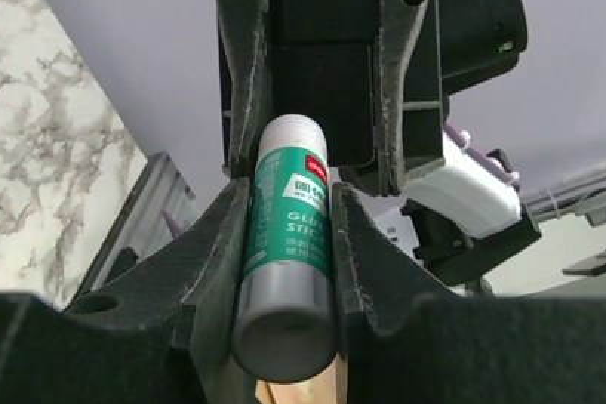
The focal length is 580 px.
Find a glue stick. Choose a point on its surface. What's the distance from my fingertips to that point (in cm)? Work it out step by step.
Where the fingertips would meet: pixel (292, 194), depth ≈ 14.9 cm
Glue stick: pixel (282, 335), depth ≈ 4.1 cm
Ahead = object depth - fingertip depth = 4.1 - 14.9 = -10.8 cm
Right of the fingertips ≈ 0.4 cm
Down from the fingertips ≈ -0.4 cm
Straight-line distance = sqrt(ahead^2 + right^2 + down^2) = sqrt((-10.8)^2 + 0.4^2 + (-0.4)^2) = 10.8 cm
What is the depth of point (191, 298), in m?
0.076
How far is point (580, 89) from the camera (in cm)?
81.0
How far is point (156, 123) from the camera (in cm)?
84.6
